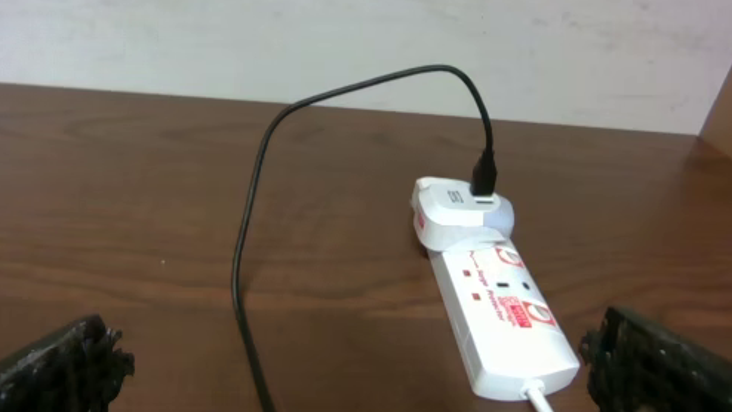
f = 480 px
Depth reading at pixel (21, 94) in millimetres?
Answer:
528
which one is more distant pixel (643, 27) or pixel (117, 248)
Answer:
pixel (643, 27)
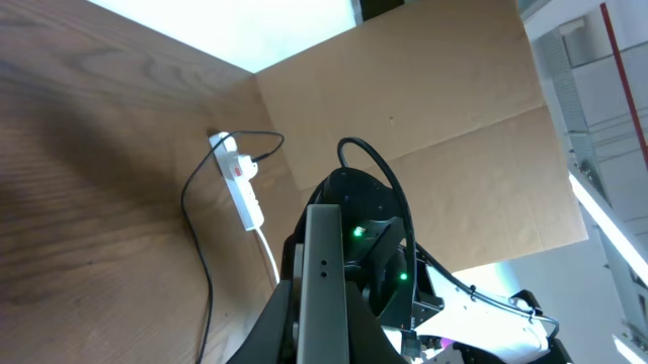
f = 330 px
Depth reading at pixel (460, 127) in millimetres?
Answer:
967
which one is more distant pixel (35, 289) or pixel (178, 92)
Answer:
pixel (178, 92)
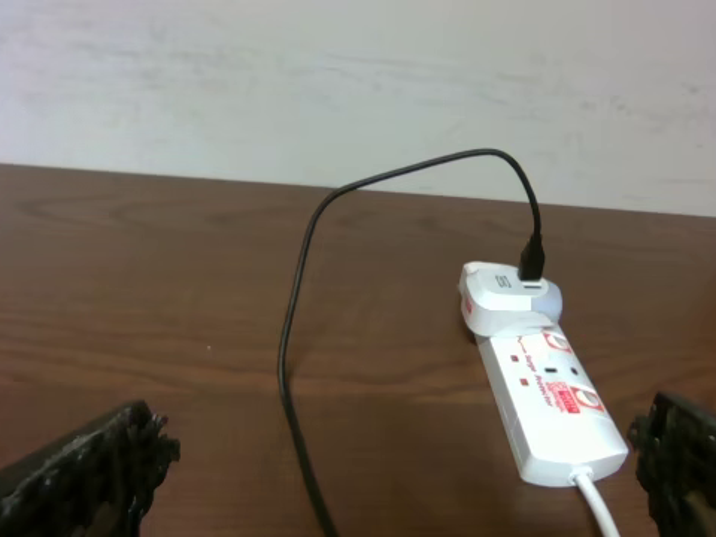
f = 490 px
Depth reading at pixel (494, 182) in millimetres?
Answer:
623
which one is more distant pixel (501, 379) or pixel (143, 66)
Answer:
pixel (143, 66)
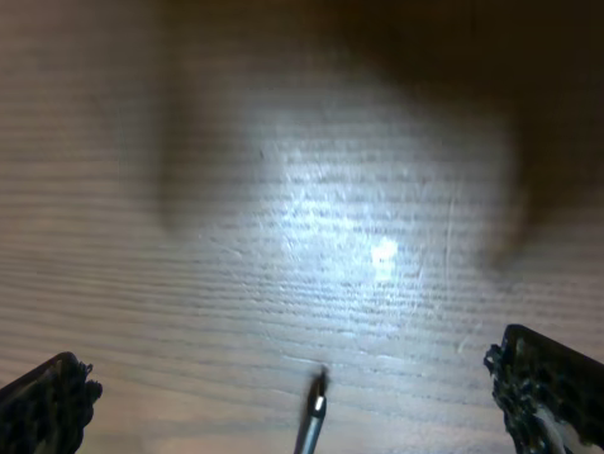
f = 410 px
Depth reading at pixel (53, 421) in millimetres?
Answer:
78
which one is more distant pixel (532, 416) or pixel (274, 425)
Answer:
pixel (274, 425)
